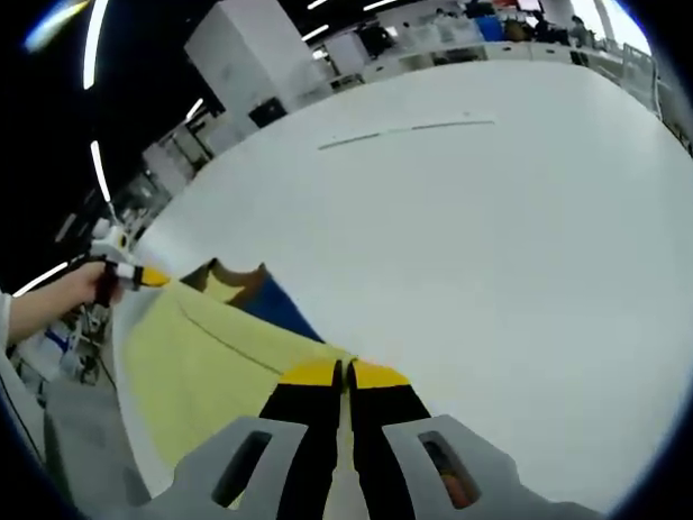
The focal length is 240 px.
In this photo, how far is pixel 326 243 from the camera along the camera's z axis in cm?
20.4

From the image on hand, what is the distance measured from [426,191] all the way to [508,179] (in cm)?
7.4

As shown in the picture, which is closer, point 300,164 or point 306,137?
point 300,164

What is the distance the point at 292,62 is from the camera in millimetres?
2182

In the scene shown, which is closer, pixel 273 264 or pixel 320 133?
pixel 273 264

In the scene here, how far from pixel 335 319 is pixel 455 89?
0.483m

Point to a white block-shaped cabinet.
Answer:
[243,44]

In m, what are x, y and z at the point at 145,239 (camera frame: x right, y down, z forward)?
(-1.189, -0.115, 1.038)

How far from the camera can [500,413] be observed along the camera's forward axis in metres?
0.073

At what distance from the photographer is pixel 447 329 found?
11.2cm

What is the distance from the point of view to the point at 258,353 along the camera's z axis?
0.487ft

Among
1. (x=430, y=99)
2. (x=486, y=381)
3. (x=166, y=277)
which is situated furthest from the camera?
(x=430, y=99)

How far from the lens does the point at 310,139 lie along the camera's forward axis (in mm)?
466

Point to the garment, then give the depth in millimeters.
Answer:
(203, 363), 163 millimeters

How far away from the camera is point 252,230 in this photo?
29.3 centimetres

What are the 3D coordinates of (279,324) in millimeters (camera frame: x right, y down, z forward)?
(-48, 46, 163)

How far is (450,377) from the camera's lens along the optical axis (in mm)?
96

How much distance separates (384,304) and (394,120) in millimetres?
322

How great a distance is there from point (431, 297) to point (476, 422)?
2.93 inches

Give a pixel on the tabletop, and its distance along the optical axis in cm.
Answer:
(495, 244), 12.8 cm
